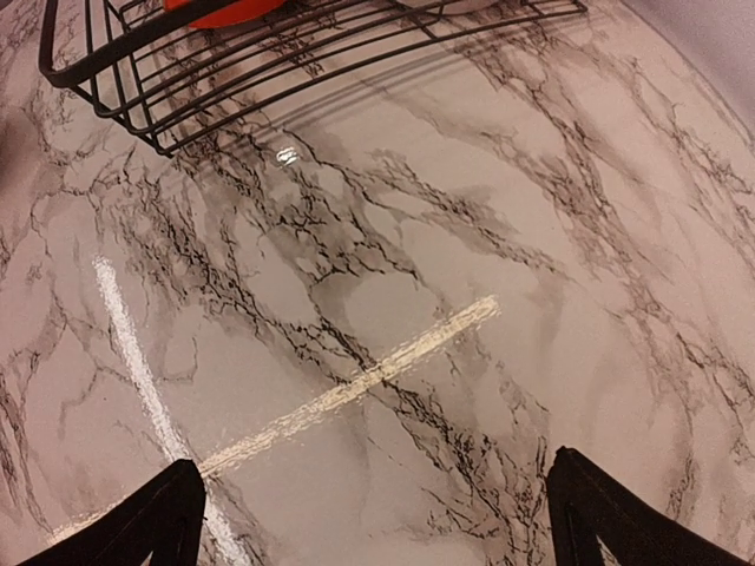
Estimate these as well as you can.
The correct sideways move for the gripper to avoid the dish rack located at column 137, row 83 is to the right.
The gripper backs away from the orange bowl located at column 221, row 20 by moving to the right.
